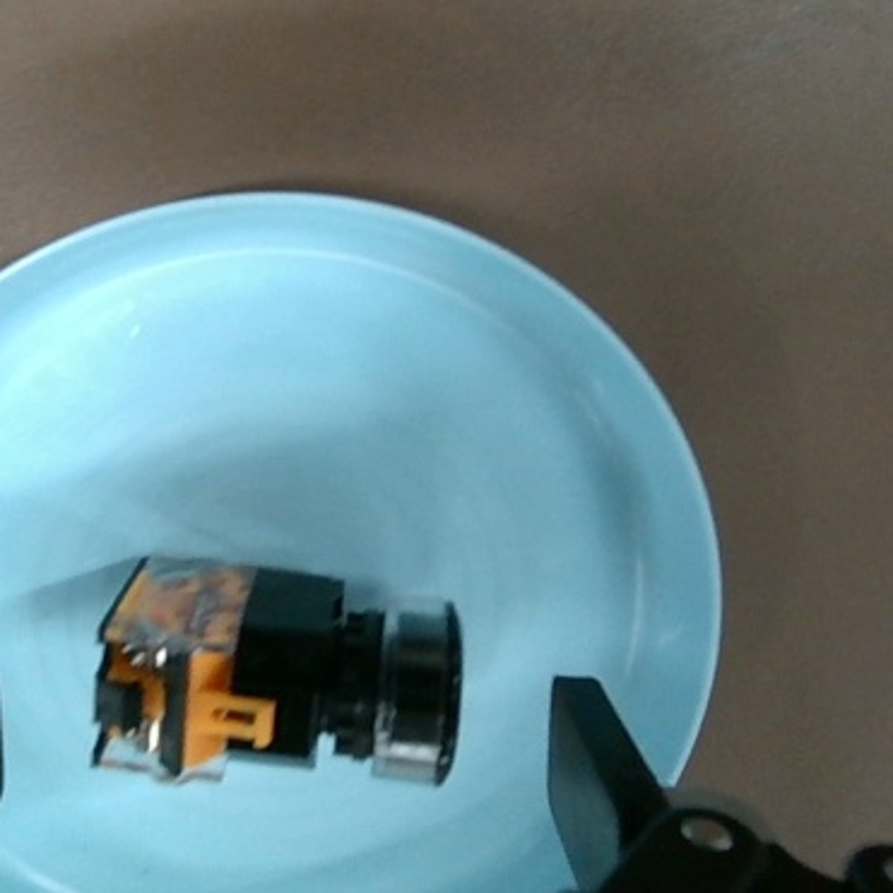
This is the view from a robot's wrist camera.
How far forward of the tool tip is the light blue plate near (x=342, y=388), along the tool axis? Give it in mm. Answer in JSON.
Answer:
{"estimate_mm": 27}
From the wrist camera's point of view, how high or low is the light blue plate near (x=342, y=388) relative to the gripper's aim? Give it in mm. Answer in JSON. Use signs: + is up.
Answer:
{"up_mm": 57}
